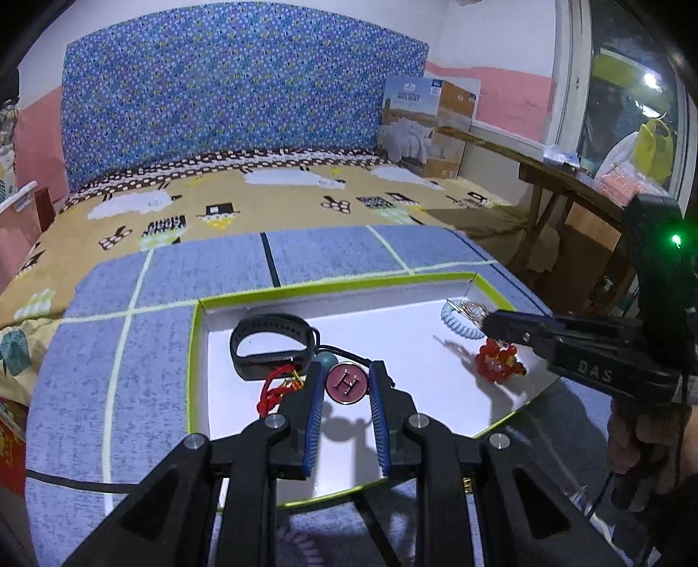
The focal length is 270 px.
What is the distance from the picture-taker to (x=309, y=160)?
109.2 cm

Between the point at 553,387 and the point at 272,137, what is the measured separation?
1.39 meters

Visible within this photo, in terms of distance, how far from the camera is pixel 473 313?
20.0 cm

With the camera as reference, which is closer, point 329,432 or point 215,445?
point 215,445

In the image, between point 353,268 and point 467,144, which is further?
point 467,144

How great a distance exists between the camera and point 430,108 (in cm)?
95.5

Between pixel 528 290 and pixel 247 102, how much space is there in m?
1.29

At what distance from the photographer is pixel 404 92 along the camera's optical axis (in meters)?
1.03

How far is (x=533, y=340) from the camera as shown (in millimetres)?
132

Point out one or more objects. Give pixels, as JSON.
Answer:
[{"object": "black cord", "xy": [343, 353]}, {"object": "red knotted cord", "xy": [277, 392]}, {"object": "black wristband", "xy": [273, 345]}]

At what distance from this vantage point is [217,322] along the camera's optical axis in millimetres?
200

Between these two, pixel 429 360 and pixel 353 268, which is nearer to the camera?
pixel 429 360

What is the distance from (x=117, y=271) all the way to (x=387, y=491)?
358 mm

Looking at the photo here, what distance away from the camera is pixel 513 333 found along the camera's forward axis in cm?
15.4

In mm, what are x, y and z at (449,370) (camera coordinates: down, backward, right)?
(58, -205, 86)

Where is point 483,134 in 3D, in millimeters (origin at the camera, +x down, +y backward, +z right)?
(-886, -1094, 738)

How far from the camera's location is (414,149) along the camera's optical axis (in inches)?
44.95

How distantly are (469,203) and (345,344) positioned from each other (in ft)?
3.11
